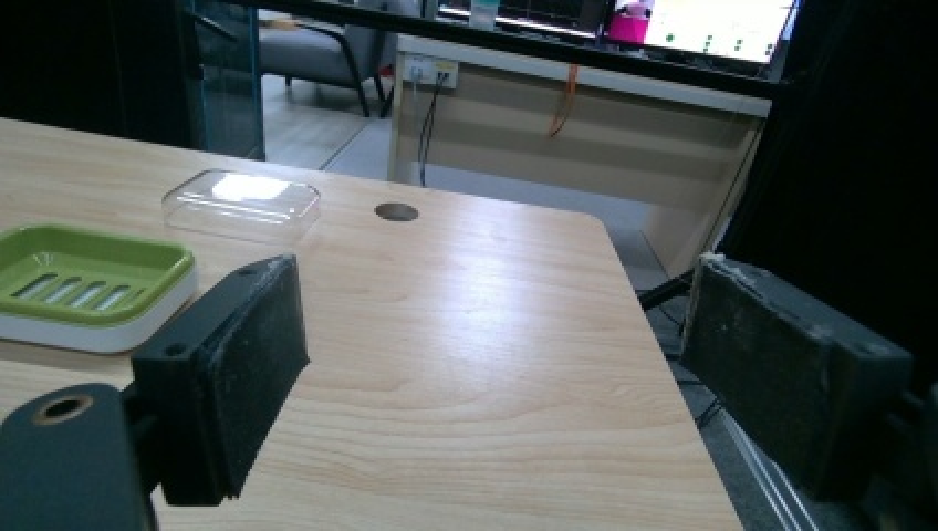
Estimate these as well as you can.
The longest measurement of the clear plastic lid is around 128 millimeters.
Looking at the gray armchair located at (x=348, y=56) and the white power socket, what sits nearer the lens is the white power socket.
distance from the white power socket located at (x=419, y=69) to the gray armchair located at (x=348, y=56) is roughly 1577 millimeters
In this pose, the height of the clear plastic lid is 35 millimeters.
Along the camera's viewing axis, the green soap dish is 331 millimeters out.
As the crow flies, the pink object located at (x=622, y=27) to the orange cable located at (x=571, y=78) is 417 millimeters.
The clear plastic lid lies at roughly 428 millimeters from the camera.
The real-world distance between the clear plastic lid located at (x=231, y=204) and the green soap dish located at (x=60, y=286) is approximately 138 millimeters.
